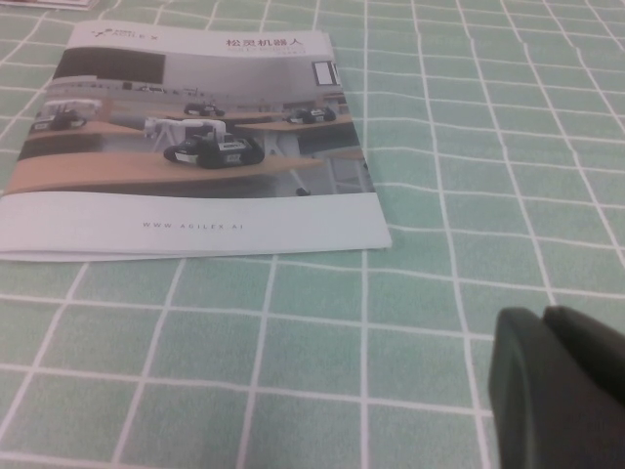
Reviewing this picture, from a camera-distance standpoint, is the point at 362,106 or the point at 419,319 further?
the point at 362,106

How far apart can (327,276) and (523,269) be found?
104 millimetres

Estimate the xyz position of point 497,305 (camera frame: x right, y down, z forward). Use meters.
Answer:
(0.095, 0.032, 0.293)

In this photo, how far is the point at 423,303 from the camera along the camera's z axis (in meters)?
0.29

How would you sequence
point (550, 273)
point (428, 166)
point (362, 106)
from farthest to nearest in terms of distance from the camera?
point (362, 106) → point (428, 166) → point (550, 273)

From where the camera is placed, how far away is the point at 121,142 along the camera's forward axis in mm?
373

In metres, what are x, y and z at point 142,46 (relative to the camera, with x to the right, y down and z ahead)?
(-0.130, -0.156, 0.475)

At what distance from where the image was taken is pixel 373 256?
12.39 inches

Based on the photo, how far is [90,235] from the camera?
31.0cm

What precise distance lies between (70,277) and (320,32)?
12.83 inches

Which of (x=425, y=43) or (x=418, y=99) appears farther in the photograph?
(x=425, y=43)

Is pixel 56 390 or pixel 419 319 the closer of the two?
pixel 56 390

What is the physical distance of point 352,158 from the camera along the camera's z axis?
37.6 cm

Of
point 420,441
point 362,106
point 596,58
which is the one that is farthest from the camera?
point 596,58

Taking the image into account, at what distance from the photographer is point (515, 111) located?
17.17 inches

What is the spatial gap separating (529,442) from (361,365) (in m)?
0.21

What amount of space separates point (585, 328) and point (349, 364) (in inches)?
6.80

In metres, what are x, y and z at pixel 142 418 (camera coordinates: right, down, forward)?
(-0.066, 0.072, 0.240)

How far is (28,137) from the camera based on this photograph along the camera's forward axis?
1.203ft

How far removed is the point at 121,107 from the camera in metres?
0.40

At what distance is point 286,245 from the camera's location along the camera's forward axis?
31.6 centimetres

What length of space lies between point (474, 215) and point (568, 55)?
257mm

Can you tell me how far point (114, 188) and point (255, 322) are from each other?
0.413 ft
